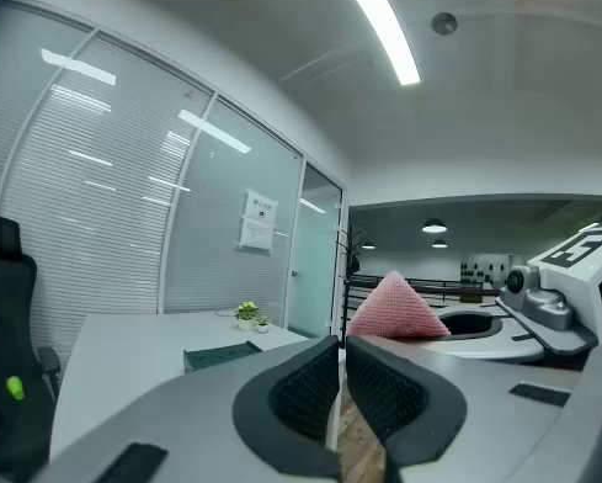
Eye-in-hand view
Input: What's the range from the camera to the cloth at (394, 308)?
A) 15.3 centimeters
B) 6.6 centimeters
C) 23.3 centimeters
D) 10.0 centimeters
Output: D)
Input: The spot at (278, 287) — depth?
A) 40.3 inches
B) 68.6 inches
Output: B)
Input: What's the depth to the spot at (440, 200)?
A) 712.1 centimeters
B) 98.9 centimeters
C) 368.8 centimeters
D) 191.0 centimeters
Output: D)
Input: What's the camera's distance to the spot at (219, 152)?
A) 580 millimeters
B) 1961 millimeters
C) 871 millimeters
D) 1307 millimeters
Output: D)
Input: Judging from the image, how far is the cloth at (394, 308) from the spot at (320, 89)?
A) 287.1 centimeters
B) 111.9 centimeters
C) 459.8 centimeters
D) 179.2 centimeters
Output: A)
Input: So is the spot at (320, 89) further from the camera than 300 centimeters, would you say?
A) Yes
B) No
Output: B)
